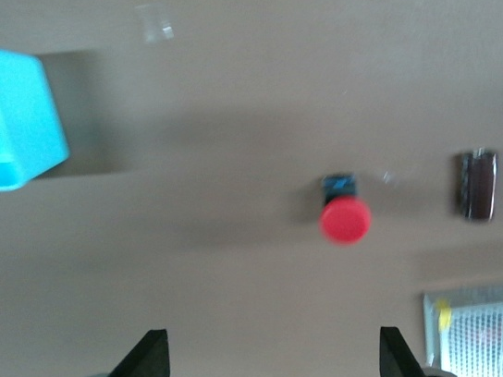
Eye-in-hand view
How far must the arm move sideways so the gripper is aligned with the cyan box seen at column 28, row 119, in m?
=> 0.214 m to the left
How far must the arm move sideways so the gripper is aligned with the red button seen at column 347, row 217, in m?
=> 0.048 m to the right
